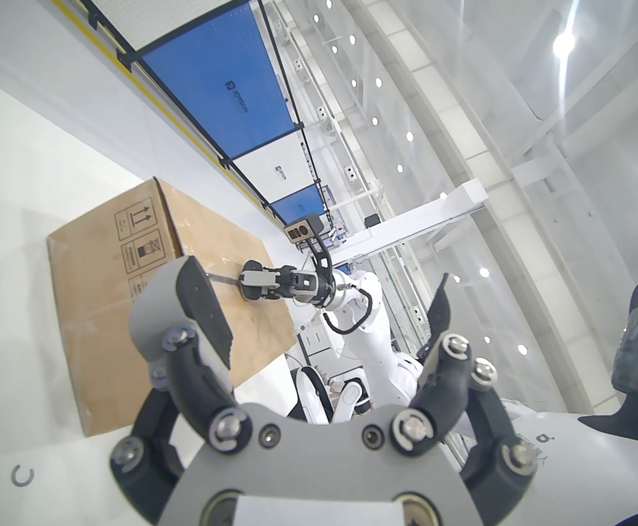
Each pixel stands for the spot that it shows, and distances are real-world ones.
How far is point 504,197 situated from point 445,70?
8.665 ft

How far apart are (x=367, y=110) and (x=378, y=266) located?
423.9cm

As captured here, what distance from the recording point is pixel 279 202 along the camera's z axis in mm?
4595

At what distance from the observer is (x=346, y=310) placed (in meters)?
0.456

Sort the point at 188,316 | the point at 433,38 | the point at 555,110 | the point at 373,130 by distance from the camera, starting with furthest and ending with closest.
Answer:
the point at 373,130, the point at 433,38, the point at 555,110, the point at 188,316

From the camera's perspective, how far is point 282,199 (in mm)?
4540

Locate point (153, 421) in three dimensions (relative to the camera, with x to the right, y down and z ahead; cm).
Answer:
(-5.1, 4.9, 7.2)

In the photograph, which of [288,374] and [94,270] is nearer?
[94,270]

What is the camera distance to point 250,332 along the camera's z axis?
1.051ft

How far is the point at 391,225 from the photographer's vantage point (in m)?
5.532

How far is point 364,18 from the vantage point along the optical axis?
4968 mm

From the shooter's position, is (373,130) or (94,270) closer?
(94,270)

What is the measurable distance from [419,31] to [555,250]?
4820mm

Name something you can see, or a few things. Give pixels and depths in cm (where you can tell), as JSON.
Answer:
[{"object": "box", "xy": [99, 322], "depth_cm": 24.9}, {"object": "ring", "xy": [21, 475]}]

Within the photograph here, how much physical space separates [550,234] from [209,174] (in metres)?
5.277

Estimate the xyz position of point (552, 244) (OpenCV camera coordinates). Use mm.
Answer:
(3934, -311, 3886)

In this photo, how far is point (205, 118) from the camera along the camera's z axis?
255.0 centimetres

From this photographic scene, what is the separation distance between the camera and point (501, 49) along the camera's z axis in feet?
11.144
